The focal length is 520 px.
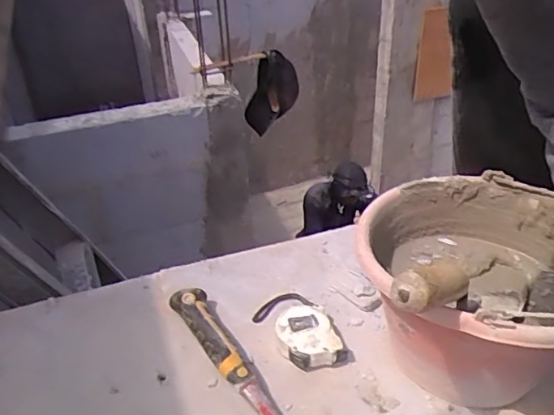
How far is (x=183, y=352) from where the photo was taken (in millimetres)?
613

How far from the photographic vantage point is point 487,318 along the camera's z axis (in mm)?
422

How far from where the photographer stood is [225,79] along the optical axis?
1.577 m

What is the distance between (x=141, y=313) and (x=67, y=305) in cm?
9.9

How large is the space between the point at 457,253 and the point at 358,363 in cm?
16.9

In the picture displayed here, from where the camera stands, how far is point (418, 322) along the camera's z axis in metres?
0.496

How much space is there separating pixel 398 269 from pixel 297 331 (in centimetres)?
13.4

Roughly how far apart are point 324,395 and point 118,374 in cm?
24.0

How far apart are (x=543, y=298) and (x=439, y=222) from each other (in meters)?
0.138

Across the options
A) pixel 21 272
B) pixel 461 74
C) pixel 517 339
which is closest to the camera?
pixel 517 339

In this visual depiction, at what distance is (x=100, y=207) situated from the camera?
1367 millimetres

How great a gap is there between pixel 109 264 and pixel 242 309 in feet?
2.611

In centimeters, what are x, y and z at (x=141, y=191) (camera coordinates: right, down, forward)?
(-39.2, -4.6, 151.0)

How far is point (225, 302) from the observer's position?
67.7cm

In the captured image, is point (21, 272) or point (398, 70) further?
point (398, 70)

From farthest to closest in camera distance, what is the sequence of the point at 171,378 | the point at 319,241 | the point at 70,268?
the point at 70,268 → the point at 319,241 → the point at 171,378

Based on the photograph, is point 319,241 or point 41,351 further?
point 319,241

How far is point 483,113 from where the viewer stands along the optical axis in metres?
0.533

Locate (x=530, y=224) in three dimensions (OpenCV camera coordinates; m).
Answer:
(0.284, 0.019, 0.584)

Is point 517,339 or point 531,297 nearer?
point 517,339

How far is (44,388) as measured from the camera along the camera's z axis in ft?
2.024

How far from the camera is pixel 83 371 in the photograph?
62.9 cm

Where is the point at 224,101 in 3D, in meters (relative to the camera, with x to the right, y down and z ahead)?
(-0.157, -0.316, 1.557)
